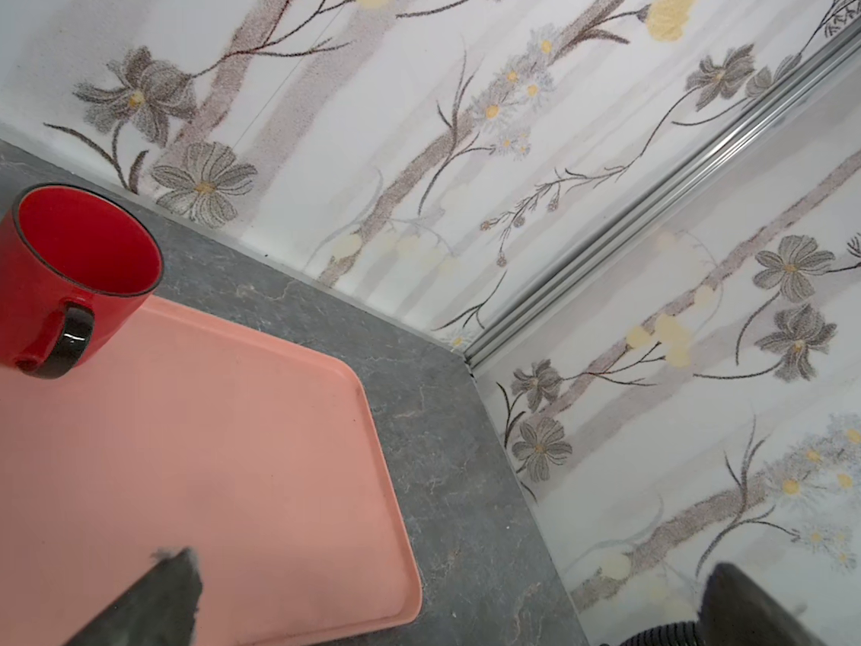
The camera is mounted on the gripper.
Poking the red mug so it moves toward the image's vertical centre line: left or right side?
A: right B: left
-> B: left
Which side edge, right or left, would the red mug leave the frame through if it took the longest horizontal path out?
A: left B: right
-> B: right
